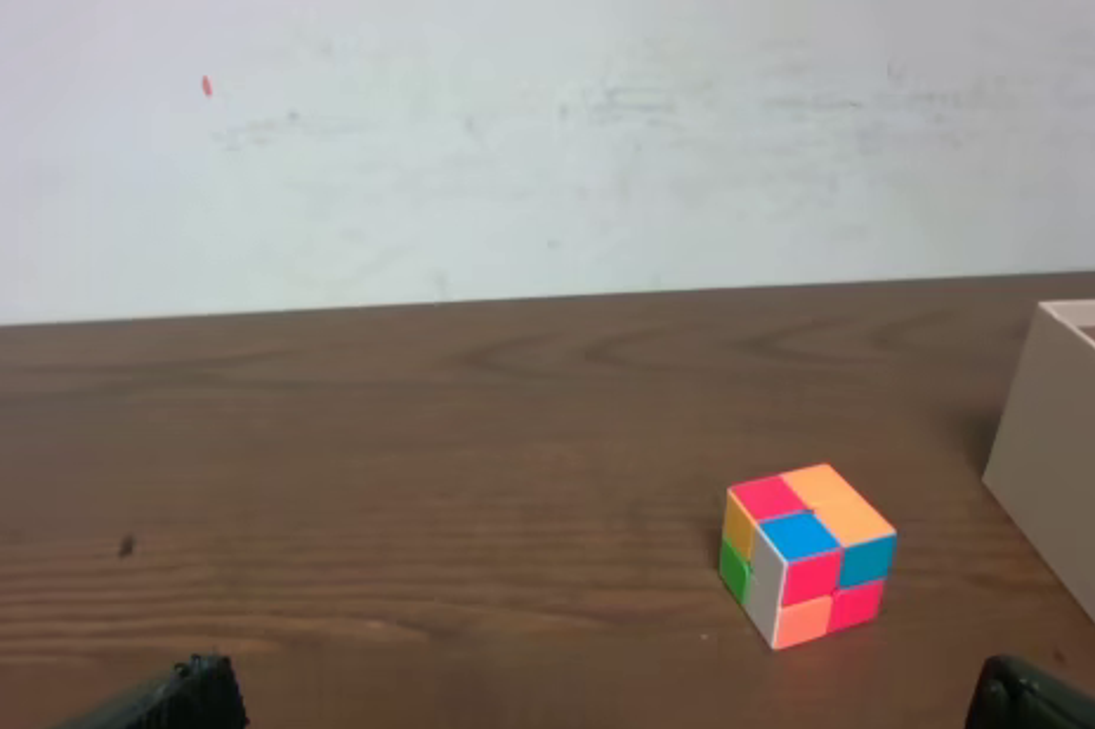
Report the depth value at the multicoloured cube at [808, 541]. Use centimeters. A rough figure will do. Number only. 29
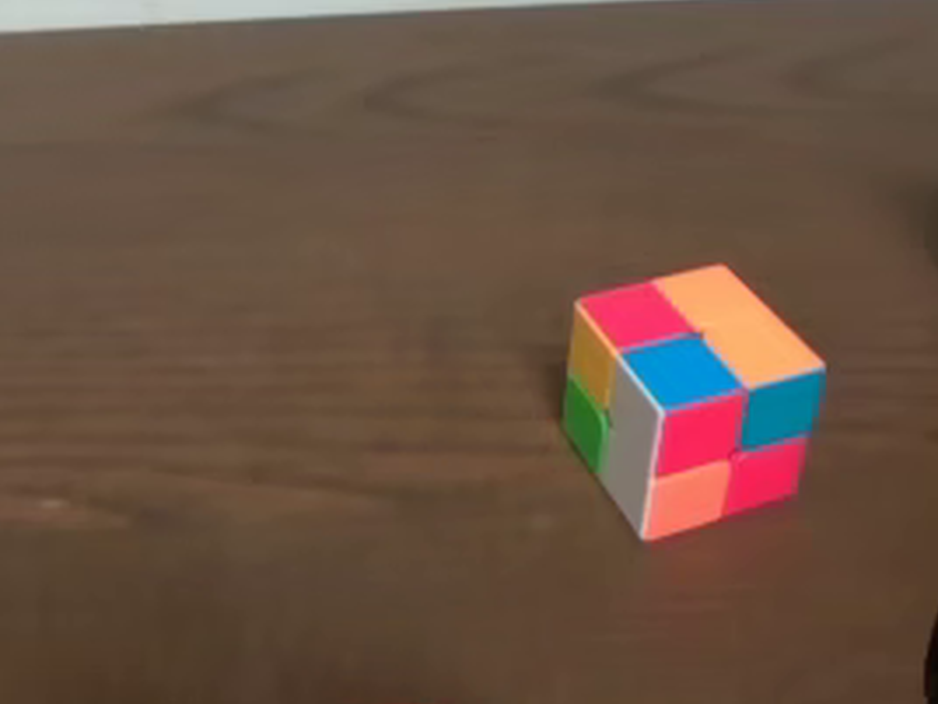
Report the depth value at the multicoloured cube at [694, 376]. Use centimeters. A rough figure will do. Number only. 29
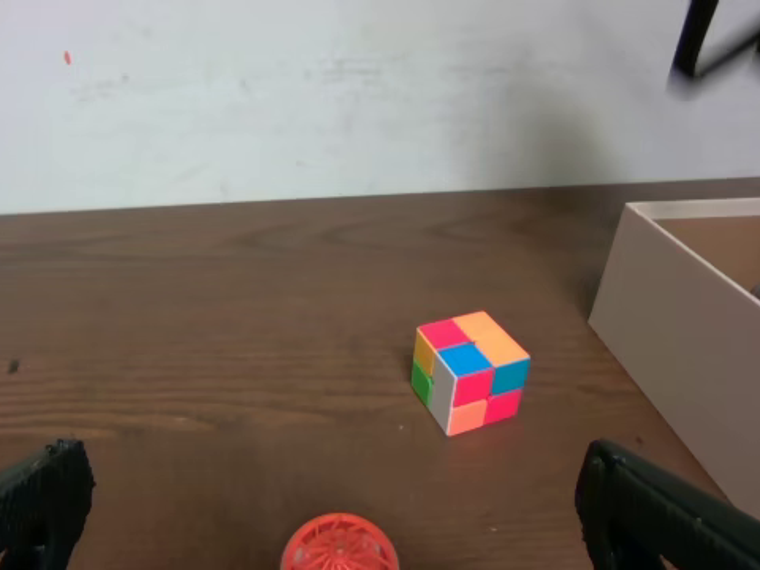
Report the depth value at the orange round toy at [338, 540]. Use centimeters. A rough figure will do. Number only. 23
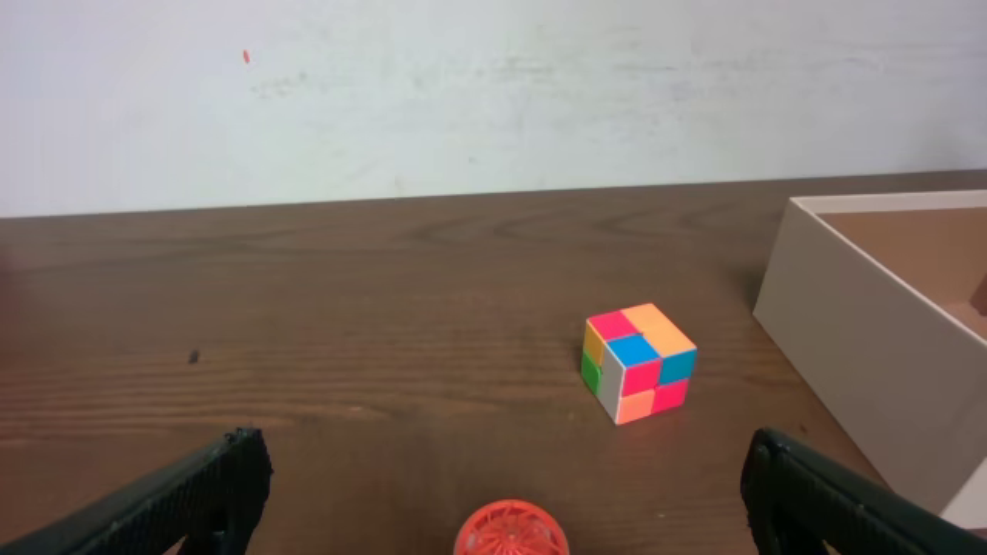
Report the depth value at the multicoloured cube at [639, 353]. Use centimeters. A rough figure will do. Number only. 29
